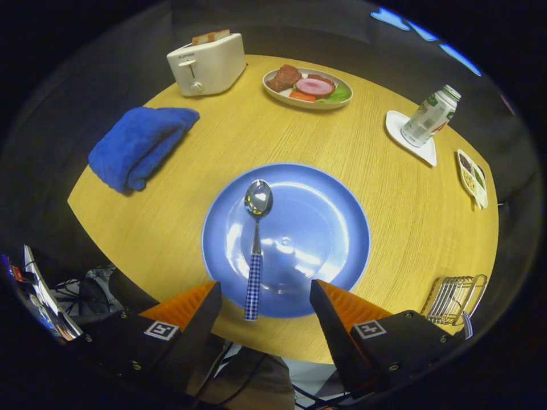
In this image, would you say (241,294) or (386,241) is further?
(386,241)

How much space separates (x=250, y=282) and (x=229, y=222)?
90mm

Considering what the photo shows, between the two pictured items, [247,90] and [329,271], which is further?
[247,90]

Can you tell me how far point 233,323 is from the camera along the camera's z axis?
0.630 feet

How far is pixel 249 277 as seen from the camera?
187 millimetres

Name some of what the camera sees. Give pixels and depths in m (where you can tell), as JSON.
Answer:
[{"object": "small divided snack dish", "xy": [472, 177]}, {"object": "wire cutlery holder", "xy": [453, 298]}, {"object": "blue plate", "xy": [324, 228], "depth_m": 0.232}, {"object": "bottle", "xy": [431, 116]}, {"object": "folded blue towel", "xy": [142, 147], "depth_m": 0.221}, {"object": "white toaster", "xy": [207, 64]}]

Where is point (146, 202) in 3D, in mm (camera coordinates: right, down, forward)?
(-208, -7, 256)

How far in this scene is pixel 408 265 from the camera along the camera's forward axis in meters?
0.216

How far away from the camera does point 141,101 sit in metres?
0.496

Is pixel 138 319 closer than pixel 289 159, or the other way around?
pixel 138 319

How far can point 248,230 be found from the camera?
0.228m

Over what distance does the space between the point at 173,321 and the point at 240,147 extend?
0.286m

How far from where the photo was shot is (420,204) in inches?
10.02

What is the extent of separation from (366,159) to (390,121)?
17.5 centimetres

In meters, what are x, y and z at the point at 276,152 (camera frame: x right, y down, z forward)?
(0.005, -0.096, 0.289)

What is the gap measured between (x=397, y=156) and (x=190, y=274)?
0.420 m

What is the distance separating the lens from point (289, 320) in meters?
0.194

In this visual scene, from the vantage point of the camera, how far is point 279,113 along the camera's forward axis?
329 millimetres
